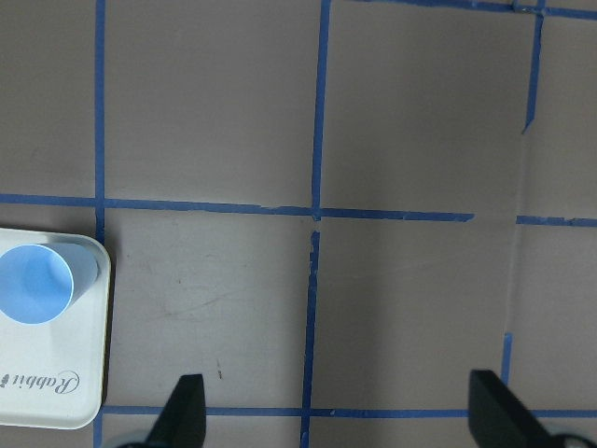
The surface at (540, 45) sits 0.493 meters from the camera.
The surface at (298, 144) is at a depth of 0.486 meters.
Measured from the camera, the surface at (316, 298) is 0.504 meters away.
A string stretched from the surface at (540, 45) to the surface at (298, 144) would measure 0.299 meters.
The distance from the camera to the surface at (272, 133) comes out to 0.483 meters.
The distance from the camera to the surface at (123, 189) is 0.478 meters.
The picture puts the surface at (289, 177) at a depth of 0.489 meters.
